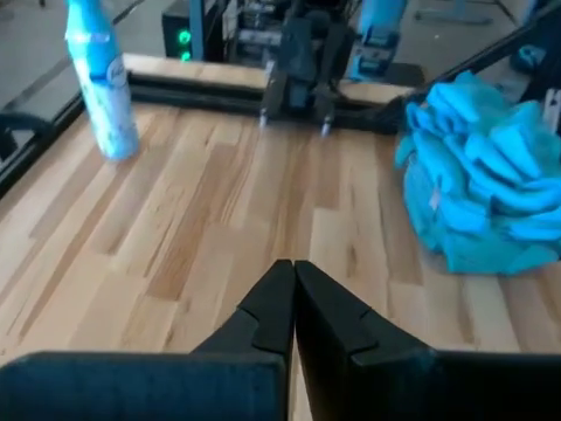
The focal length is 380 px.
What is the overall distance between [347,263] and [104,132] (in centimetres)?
37.8

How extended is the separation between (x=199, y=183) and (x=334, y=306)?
478 mm

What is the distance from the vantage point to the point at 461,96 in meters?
0.485

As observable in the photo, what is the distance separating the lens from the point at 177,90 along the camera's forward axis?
69.2 cm

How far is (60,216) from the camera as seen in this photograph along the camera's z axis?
46.4 cm

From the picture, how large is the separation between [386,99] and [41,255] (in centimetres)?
63.2

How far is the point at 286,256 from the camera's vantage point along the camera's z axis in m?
0.452

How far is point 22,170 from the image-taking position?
513mm

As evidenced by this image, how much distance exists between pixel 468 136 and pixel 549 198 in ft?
0.400

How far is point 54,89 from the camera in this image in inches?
95.99

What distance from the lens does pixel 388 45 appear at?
1.425 ft

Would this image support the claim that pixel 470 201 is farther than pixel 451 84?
No

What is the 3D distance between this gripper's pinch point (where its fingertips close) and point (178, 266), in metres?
0.344

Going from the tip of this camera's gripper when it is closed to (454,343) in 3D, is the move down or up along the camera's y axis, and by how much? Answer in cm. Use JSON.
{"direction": "down", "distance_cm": 11.5}

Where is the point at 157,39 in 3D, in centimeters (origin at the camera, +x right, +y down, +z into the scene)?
(-93.6, -129.7, 282.1)

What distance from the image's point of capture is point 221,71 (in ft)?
2.521

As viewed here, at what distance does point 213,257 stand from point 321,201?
0.568 feet

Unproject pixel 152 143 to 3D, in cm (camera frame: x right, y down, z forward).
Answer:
(-20.4, -10.7, 59.2)

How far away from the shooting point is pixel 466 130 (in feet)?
1.538

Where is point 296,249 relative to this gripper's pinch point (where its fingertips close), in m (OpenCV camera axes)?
(0.014, 0.027, 0.351)

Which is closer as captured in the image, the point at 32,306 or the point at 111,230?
the point at 32,306

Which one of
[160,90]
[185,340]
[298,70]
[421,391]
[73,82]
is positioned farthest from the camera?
[73,82]

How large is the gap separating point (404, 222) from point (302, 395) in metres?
0.269

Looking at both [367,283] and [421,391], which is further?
[367,283]

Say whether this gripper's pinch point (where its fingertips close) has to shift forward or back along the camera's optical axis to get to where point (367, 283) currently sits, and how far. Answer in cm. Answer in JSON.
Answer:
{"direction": "forward", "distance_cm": 32.4}

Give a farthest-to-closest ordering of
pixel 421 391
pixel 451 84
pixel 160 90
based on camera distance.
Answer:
pixel 160 90, pixel 451 84, pixel 421 391

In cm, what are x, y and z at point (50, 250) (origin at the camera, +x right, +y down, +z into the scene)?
(-26.8, 4.7, 42.6)
